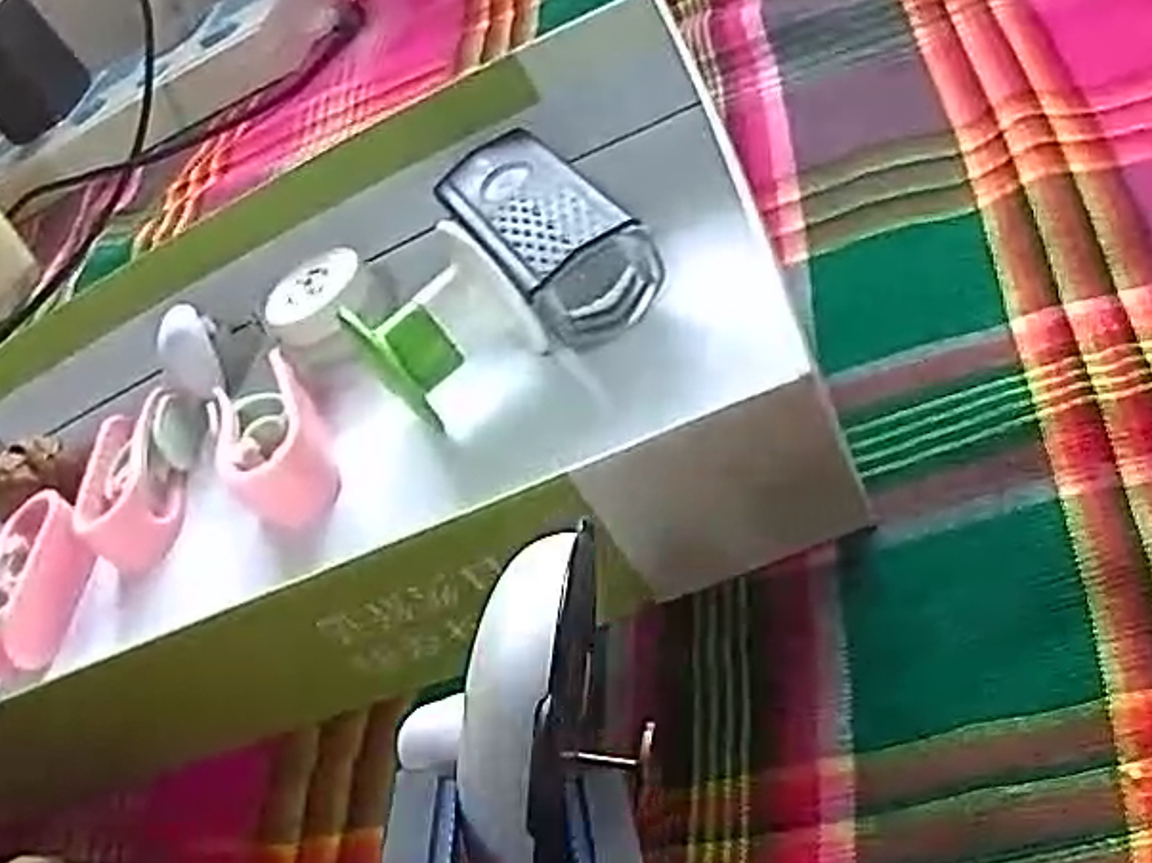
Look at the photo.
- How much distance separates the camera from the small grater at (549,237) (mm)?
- About 229 mm from the camera.
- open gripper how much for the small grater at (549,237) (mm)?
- About 26 mm across.
